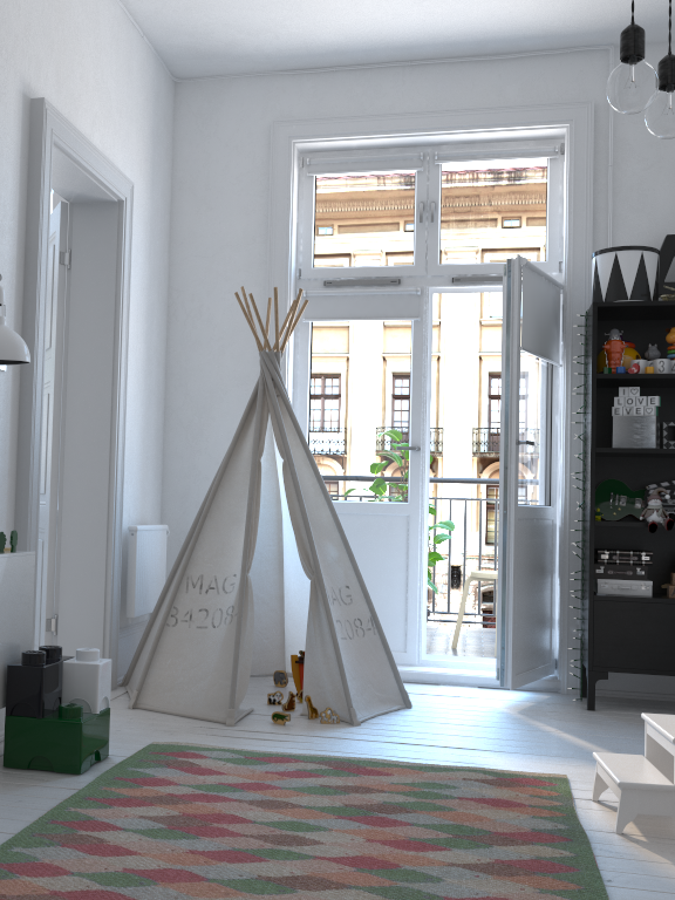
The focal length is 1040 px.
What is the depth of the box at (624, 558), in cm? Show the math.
Endpoints: (596, 556), (651, 558)
Physical span: about 23.4 cm
Span in pixels = sqrt((651 - 596)^2 + (558 - 556)^2) = 55 px
Distance = focal length * physical span / span in pixels = 1040 * 23.4 / 55 = 442.5 cm
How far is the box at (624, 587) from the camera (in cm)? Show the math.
Endpoints: (596, 586), (652, 588)
Physical span: about 23.6 cm
Span in pixels = sqrt((652 - 596)^2 + (588 - 586)^2) = 56 px
Distance = focal length * physical span / span in pixels = 1040 * 23.6 / 56 = 438.3 cm
